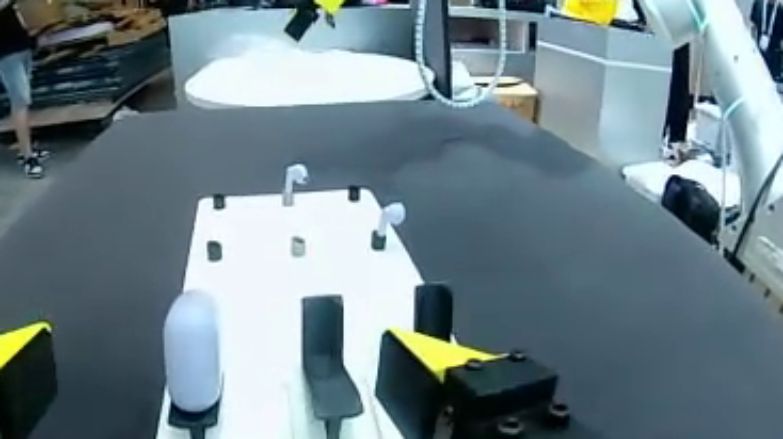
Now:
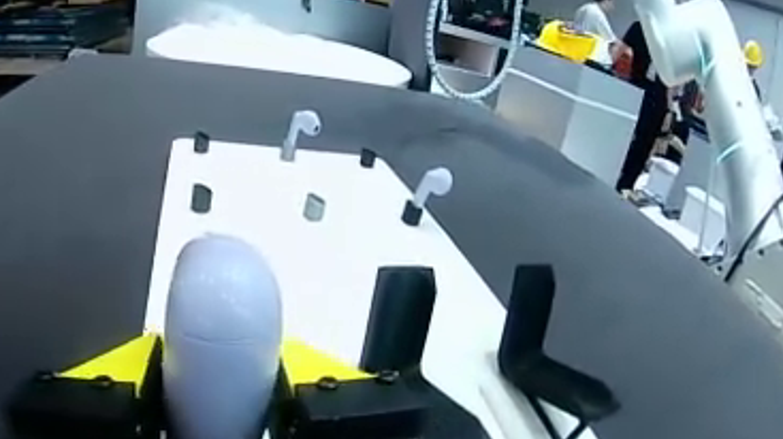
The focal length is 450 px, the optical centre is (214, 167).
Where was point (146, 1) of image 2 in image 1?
[179, 43]
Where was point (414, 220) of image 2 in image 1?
[380, 245]
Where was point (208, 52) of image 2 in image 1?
[238, 91]
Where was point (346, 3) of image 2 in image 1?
[369, 11]
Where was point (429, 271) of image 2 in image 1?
[338, 298]
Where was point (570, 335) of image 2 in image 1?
[499, 331]
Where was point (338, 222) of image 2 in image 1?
[318, 255]
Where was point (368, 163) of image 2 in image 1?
[354, 197]
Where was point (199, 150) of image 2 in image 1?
[218, 207]
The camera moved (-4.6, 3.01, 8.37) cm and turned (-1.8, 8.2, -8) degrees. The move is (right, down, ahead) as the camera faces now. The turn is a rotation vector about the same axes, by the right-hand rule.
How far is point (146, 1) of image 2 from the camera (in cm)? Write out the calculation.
Match in image 1: (179, 43)
Lens distortion: too large to triangulate
Depth by eye ≈ 137.4 cm
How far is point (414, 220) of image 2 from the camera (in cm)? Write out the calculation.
Match in image 1: (380, 245)
Lens distortion: too large to triangulate
Depth by eye ≈ 23.3 cm
